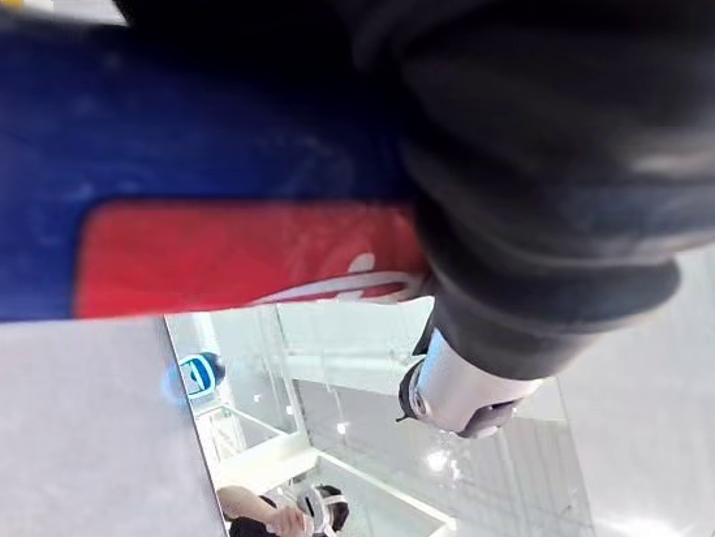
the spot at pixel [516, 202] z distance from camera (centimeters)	7
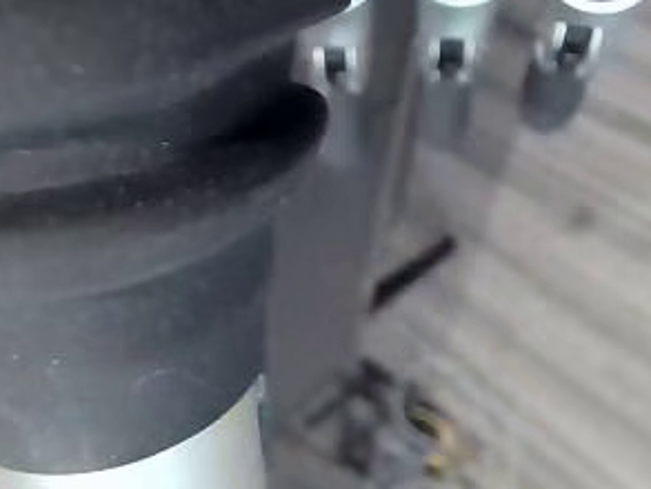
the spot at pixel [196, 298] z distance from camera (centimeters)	7
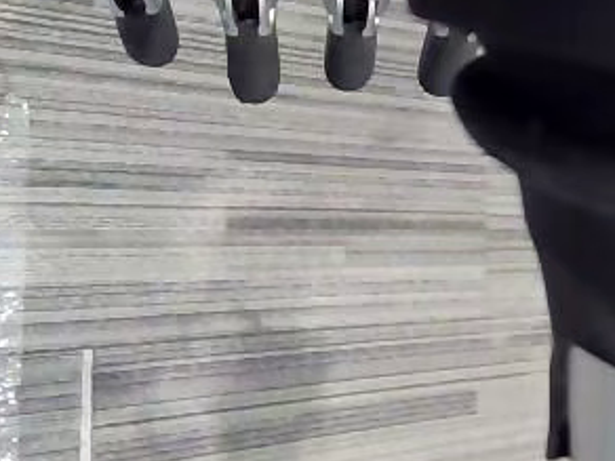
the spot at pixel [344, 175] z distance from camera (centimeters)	69
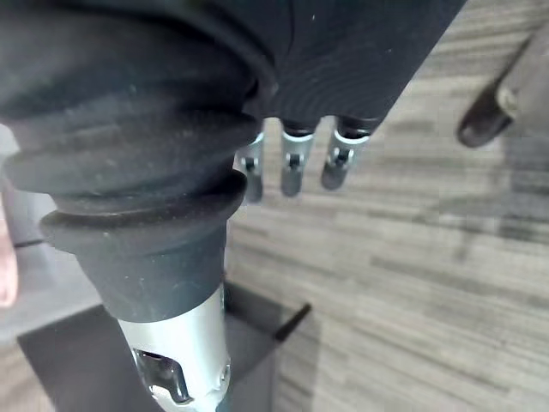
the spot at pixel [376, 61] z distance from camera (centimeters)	7
